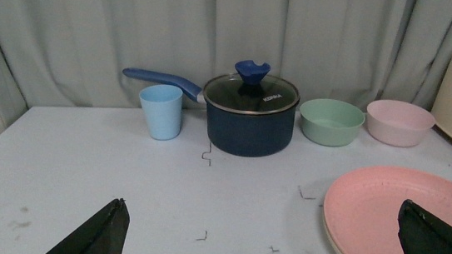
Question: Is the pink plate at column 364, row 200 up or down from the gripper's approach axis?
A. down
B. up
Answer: A

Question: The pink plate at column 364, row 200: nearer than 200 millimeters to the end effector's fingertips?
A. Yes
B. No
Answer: B

